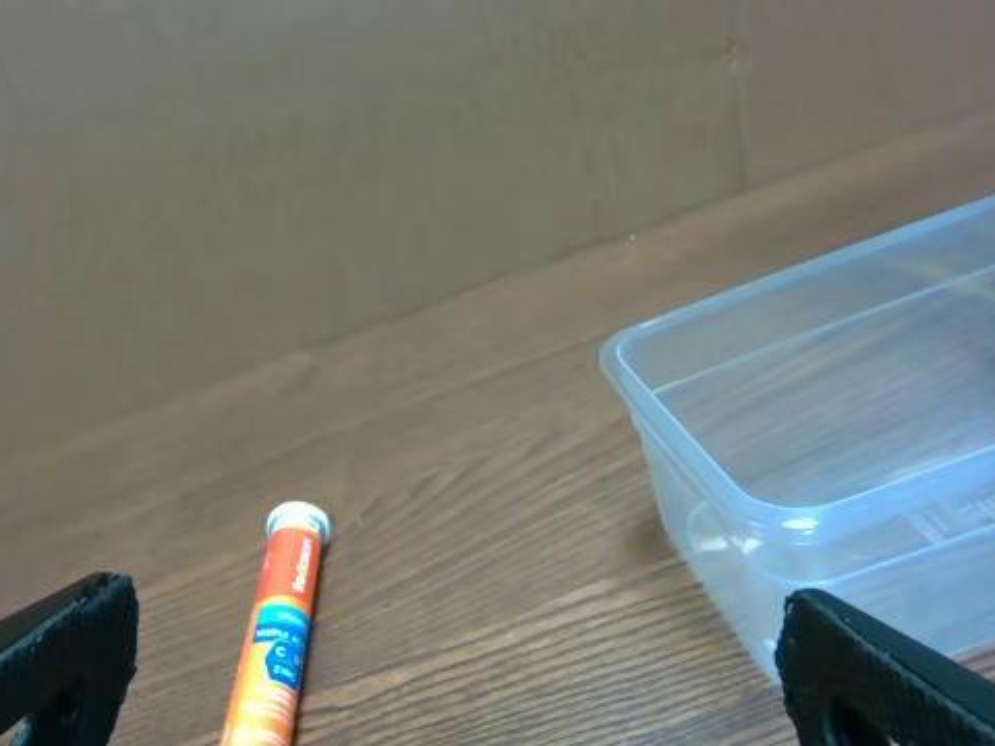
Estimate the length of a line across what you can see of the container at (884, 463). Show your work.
Actual span: about 15.7 cm
Opposite edges: (854, 247), (994, 639)
Apparent span = sqrt((994 - 854)^2 + (639 - 247)^2) = 416 px
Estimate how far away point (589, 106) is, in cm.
57.5
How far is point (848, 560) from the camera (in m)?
0.187
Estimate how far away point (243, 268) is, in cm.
57.9
